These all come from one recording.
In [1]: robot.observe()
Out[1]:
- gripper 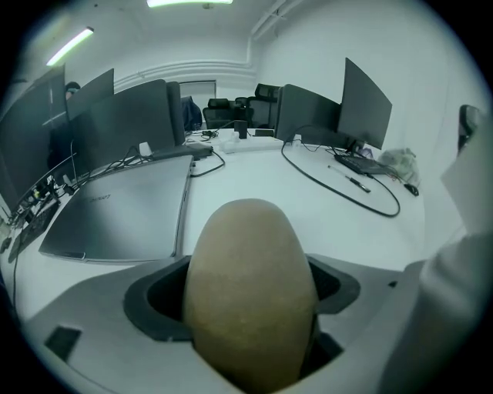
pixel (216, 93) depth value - 85.1 inches.
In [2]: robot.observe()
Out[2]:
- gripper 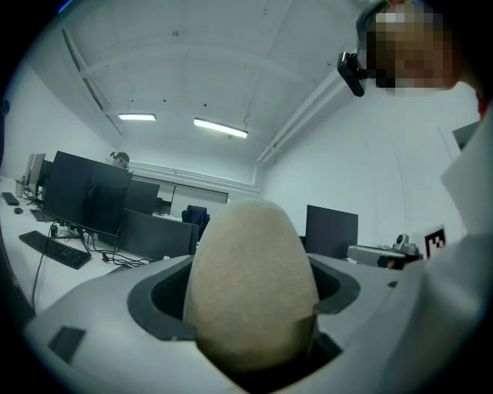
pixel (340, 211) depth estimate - 28.7 inches.
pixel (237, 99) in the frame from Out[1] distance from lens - 71.3 inches.
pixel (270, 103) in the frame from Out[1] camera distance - 38.1 inches.
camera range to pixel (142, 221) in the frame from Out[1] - 4.4 inches.
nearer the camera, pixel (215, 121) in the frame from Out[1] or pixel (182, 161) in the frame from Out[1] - Pixel (182, 161) in the frame from Out[1].
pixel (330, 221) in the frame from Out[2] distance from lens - 27.4 inches.
